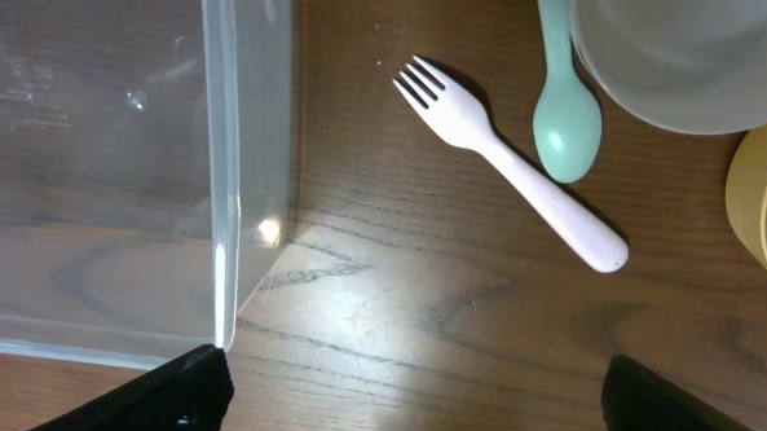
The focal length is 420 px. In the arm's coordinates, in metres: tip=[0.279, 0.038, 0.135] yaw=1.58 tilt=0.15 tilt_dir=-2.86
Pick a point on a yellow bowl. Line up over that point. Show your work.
Yellow bowl: pixel (766, 180)
Going straight down, the gripper lands at: (422, 220)
Gap right in the image ≈ 0.146 m
Gap up in the image ≈ 0.033 m
Image right, in the arm's axes = (cos(yaw), sin(yaw)) = (cos(1.58), sin(1.58)) = (-0.009, 1.000)
Image up, in the arm's axes = (-sin(yaw), cos(yaw)) = (-1.000, -0.009)
Move = gap right × image right + gap up × image up = 0.146 × (-0.009, 1.000) + 0.033 × (-1.000, -0.009) = (-0.034, 0.146) m
Target = tip + move = (0.279, 0.038) + (-0.034, 0.146) = (0.245, 0.184) m
Distance to move = √((-0.034)² + 0.146²) = 0.150 m
Already lined up (within 0.02 m)? 0.150 ≥ 0.02, so no
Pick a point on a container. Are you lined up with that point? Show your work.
Container: pixel (145, 89)
Going straight down, the gripper lands at: (422, 220)
Gap right in the image ≈ -0.151 m
Gap up in the image ≈ 0.071 m
Image right, in the arm's axes = (cos(yaw), sin(yaw)) = (cos(1.58), sin(1.58)) = (-0.009, 1.000)
Image up, in the arm's axes = (-sin(yaw), cos(yaw)) = (-1.000, -0.009)
Move = gap right × image right + gap up × image up = -0.151 × (-0.009, 1.000) + 0.071 × (-1.000, -0.009) = (-0.070, -0.152) m
Target = tip + move = (0.279, 0.038) + (-0.070, -0.152) = (0.209, -0.114) m
Distance to move = √((-0.070)² + (-0.152)²) = 0.167 m
Lined up (within 0.02 m)? 0.167 ≥ 0.02, so no
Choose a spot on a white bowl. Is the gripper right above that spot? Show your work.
White bowl: pixel (712, 65)
Going straight down, the gripper lands at: (422, 220)
Gap right in the image ≈ 0.139 m
Gap up in the image ≈ 0.082 m
Image right, in the arm's axes = (cos(yaw), sin(yaw)) = (cos(1.58), sin(1.58)) = (-0.009, 1.000)
Image up, in the arm's axes = (-sin(yaw), cos(yaw)) = (-1.000, -0.009)
Move = gap right × image right + gap up × image up = 0.139 × (-0.009, 1.000) + 0.082 × (-1.000, -0.009) = (-0.083, 0.138) m
Target = tip + move = (0.279, 0.038) + (-0.083, 0.138) = (0.196, 0.176) m
Distance to move = √((-0.083)² + 0.138²) = 0.161 m
Lined up (within 0.02 m)? 0.161 ≥ 0.02, so no
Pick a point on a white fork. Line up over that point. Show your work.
White fork: pixel (455, 117)
Going straight down, the gripper lands at: (422, 220)
Gap right in the image ≈ 0.016 m
Gap up in the image ≈ 0.057 m
Image right, in the arm's axes = (cos(yaw), sin(yaw)) = (cos(1.58), sin(1.58)) = (-0.009, 1.000)
Image up, in the arm's axes = (-sin(yaw), cos(yaw)) = (-1.000, -0.009)
Move = gap right × image right + gap up × image up = 0.016 × (-0.009, 1.000) + 0.057 × (-1.000, -0.009) = (-0.057, 0.015) m
Target = tip + move = (0.279, 0.038) + (-0.057, 0.015) = (0.222, 0.053) m
Distance to move = √((-0.057)² + 0.015²) = 0.059 m
Already lined up (within 0.02 m)? 0.059 ≥ 0.02, so no
